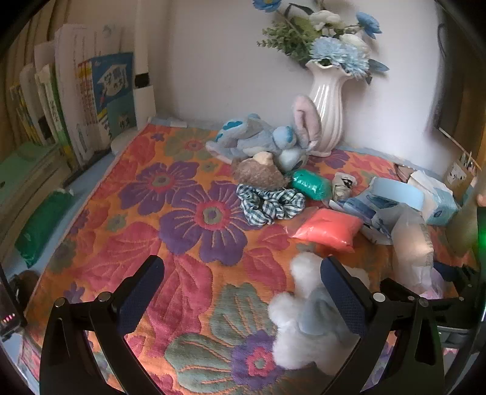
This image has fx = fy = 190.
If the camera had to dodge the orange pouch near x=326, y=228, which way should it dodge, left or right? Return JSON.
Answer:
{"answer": "left"}
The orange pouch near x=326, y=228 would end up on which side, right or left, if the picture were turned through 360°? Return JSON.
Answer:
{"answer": "right"}
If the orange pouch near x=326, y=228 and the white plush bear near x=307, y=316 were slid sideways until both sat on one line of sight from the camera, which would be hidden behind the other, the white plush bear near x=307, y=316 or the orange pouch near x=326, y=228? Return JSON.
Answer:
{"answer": "the orange pouch"}
